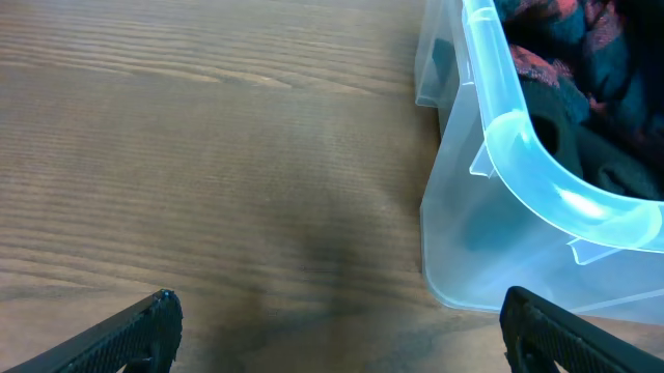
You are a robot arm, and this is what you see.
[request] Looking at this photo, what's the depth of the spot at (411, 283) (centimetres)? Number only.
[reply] 20.4
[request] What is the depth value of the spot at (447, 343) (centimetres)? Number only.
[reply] 18.7
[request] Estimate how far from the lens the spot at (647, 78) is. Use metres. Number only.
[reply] 0.148
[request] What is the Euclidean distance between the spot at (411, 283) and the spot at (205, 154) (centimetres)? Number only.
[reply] 16.8
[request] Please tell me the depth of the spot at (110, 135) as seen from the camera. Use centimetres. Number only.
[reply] 25.0
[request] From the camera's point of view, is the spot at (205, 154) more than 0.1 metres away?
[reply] Yes
